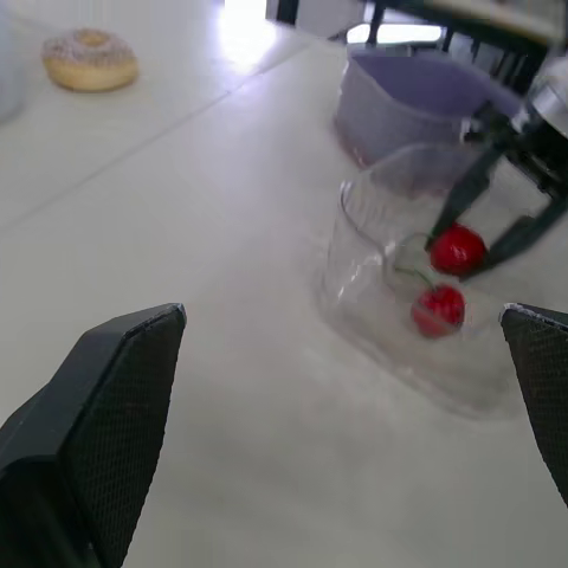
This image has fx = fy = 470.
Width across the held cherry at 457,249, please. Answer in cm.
3.1 cm.
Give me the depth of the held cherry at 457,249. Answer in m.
0.271 m.
